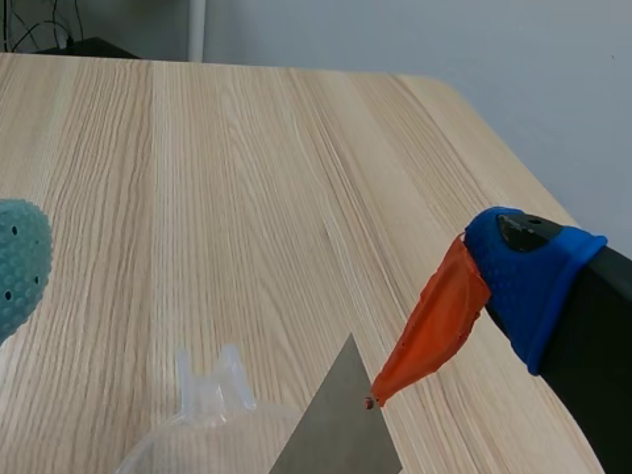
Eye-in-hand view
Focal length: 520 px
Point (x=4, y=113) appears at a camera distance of 46.0 cm.
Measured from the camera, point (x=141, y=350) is 31.3 cm away.
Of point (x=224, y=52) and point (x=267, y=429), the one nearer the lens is point (x=267, y=429).
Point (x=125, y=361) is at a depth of 30.6 cm.
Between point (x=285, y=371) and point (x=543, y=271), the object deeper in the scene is point (x=285, y=371).
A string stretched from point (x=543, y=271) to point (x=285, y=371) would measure 24.9 cm.
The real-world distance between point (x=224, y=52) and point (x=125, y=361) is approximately 96.0 cm.
